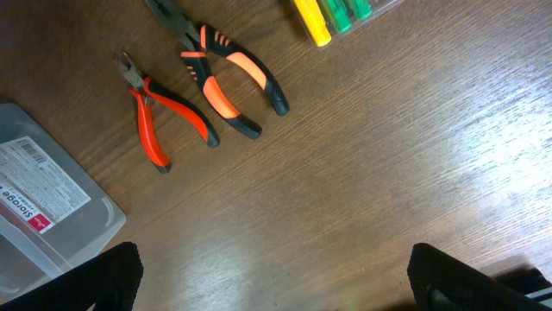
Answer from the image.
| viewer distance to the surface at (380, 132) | 0.24m |
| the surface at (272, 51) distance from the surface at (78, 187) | 0.23m |
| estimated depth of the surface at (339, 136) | 0.24m |
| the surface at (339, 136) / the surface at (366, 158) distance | 0.03m |
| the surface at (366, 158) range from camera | 0.25m |
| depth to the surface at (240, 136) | 0.26m |
